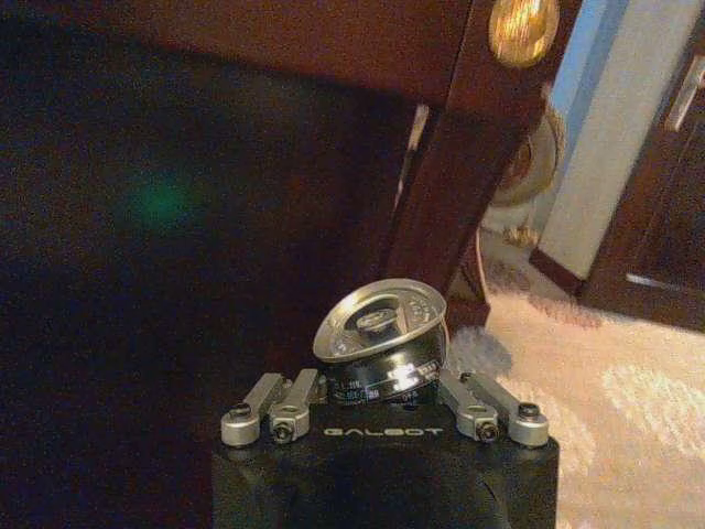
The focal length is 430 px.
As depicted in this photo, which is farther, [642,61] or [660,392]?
[642,61]

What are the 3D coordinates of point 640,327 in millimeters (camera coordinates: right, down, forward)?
(1228, 254, 1791)

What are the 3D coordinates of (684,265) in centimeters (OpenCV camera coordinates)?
(139.8, -0.9, 177.1)

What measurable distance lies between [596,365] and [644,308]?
2.158 ft

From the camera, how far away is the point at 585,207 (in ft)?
6.559

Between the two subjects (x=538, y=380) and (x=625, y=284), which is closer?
(x=538, y=380)

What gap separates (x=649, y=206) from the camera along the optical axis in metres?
1.716

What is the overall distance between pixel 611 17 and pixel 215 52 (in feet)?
9.548

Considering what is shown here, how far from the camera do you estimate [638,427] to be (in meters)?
1.132

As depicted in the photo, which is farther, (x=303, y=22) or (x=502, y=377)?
(x=502, y=377)

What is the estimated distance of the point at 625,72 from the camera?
1.882 metres

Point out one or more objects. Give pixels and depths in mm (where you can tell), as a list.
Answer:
- bin (380, 324)
- table leg (452, 187): 336 mm

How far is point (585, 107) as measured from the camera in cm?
251.2

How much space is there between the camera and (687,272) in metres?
1.779

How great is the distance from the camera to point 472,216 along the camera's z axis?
13.99 inches

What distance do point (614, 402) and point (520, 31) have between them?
1.273 meters

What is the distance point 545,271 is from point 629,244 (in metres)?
0.479

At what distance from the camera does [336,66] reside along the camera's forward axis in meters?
0.270
